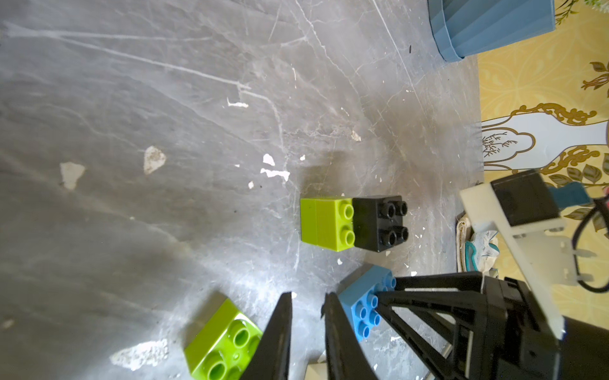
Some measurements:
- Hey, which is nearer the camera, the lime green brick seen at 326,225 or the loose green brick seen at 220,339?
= loose green brick
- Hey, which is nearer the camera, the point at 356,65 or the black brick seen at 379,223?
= black brick seen at 379,223
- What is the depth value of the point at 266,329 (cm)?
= 7.2
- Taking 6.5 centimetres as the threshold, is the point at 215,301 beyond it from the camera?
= yes
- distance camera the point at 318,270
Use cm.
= 17.7
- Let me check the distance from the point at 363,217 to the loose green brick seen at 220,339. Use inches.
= 4.0
